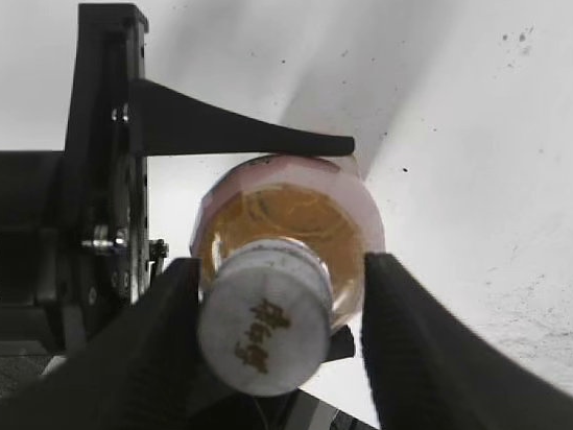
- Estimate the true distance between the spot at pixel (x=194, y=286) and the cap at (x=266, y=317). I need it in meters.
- Around 0.016 m.
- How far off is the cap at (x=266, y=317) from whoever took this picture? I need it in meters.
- Around 0.107 m.
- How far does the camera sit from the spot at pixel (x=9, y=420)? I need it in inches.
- Around 2.5 in.
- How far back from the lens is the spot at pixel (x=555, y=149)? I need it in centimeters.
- Around 30.0 cm.
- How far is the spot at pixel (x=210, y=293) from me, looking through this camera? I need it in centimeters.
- Around 10.7 cm.
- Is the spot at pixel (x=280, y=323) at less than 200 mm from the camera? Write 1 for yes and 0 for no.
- 1
